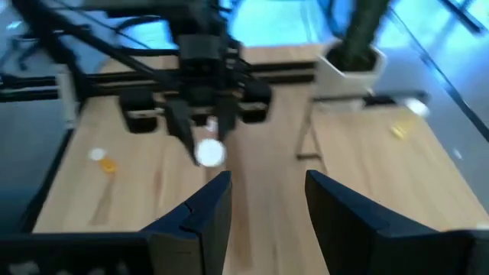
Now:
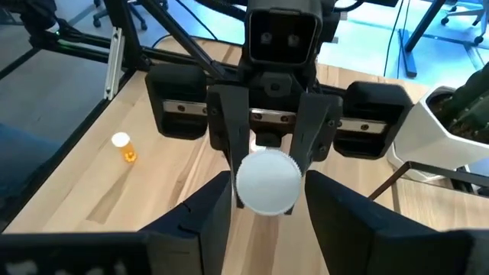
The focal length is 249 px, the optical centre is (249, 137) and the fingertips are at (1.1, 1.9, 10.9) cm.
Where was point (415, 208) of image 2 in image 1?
[326, 133]
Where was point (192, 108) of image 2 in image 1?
[151, 113]
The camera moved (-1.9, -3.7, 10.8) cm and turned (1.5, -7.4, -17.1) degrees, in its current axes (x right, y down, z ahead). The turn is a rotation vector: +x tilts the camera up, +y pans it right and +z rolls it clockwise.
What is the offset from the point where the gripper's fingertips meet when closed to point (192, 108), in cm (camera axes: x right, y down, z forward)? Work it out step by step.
Match in image 1: (151, 113)
Lens distortion: too large to triangulate
Estimated depth ≈ 18.1 cm
Right of the camera = (x − centre x) × depth ÷ focal length = (192 − 249) × 18.1 ÷ 249 = -4.1 cm
Down from the camera = (y − centre y) × depth ÷ focal length = (108 − 137) × 18.1 ÷ 249 = -2.1 cm
Offset = (right, down, depth) − fingertips = (-4.1, -2.1, 18.1) − (1.1, 1.9, 10.9) = (-5.2, -4.0, 7.2) cm
Between the fingers? no
